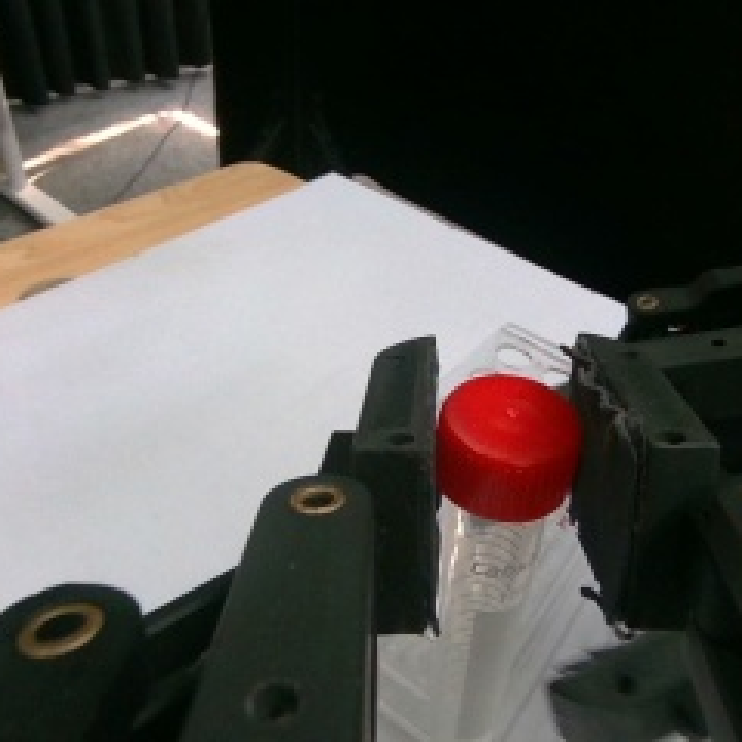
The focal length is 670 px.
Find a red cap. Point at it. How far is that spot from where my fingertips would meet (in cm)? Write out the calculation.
Where the fingertips would meet: pixel (499, 416), depth ≈ 11.4 cm
Red cap: pixel (508, 425), depth ≈ 8.7 cm
Ahead = object depth − fingertip depth = 8.7 − 11.4 = -2.7 cm
Right of the fingertips ≈ -0.1 cm
Down from the fingertips ≈ -0.1 cm
Total distance = √(ahead² + right² + down²) = √((-2.7)² + (-0.1)² + (-0.1)²) = 2.7 cm
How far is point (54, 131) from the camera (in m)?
1.890
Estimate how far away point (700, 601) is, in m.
0.072
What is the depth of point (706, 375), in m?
0.150
